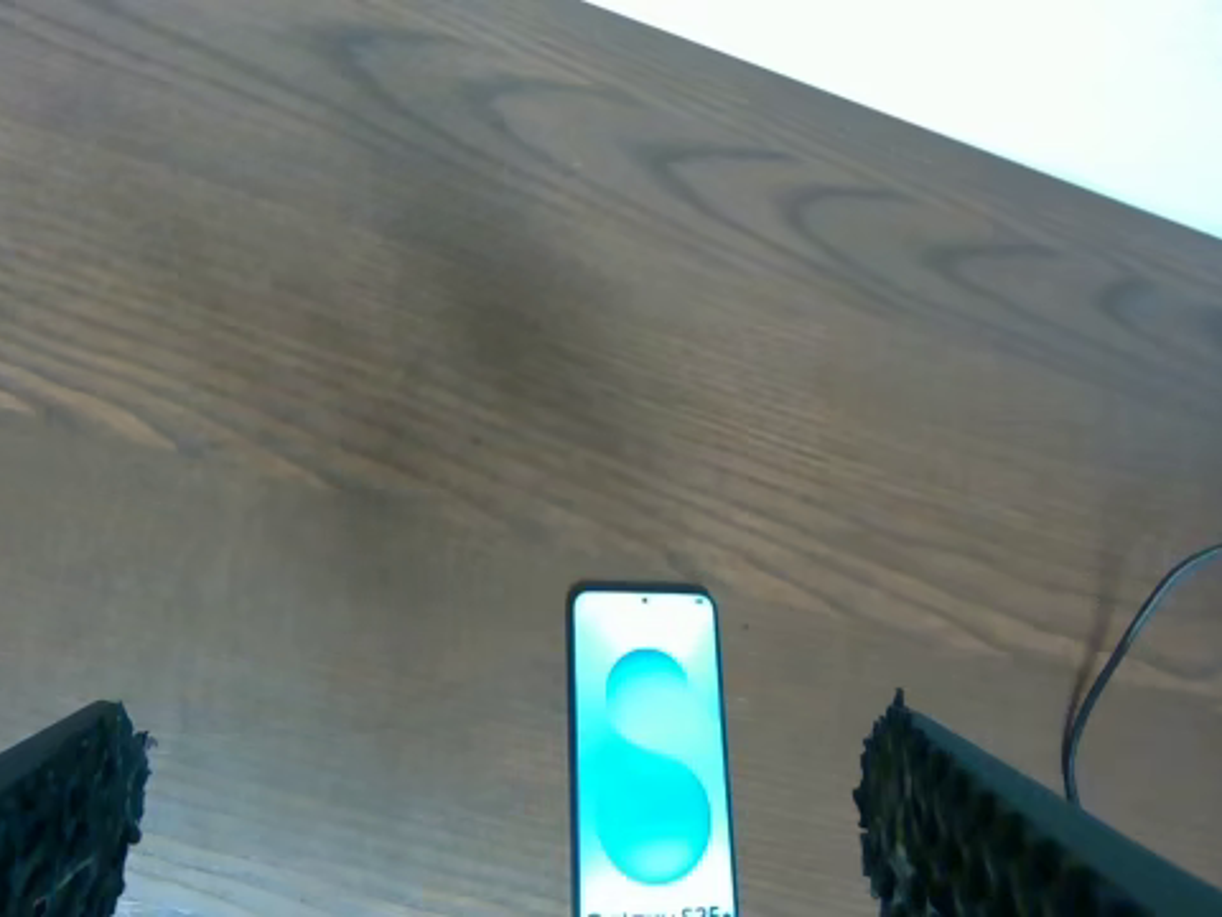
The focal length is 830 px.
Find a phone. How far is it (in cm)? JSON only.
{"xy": [653, 852], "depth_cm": 36.7}
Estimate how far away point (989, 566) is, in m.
0.465
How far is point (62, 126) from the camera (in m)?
0.408
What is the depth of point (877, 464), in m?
0.468
